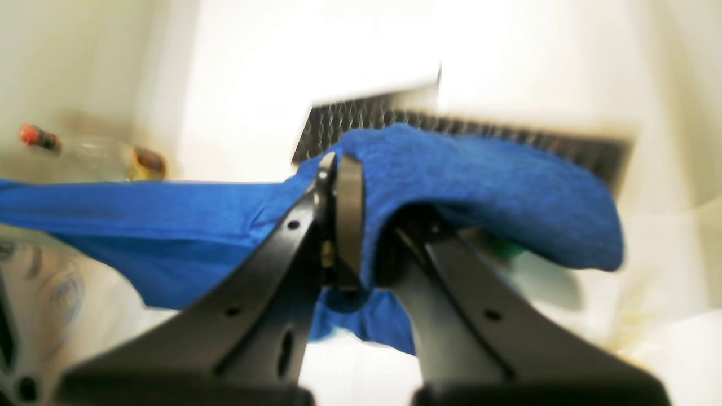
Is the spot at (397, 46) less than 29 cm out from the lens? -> No
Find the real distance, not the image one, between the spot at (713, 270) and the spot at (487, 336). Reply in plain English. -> The direct distance between the spot at (713, 270) and the spot at (487, 336) works out to 43 cm.
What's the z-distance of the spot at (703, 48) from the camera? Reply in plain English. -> The distance from the camera to the spot at (703, 48) is 35 cm.
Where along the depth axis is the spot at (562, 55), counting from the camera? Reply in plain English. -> The image puts the spot at (562, 55) at a depth of 41 cm.
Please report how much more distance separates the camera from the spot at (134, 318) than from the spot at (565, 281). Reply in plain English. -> Behind the spot at (565, 281), at a greater camera distance, sits the spot at (134, 318), by 23 cm.
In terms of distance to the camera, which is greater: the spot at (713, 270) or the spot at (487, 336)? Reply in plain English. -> As for the spot at (713, 270) and the spot at (487, 336), the farther away is the spot at (713, 270).
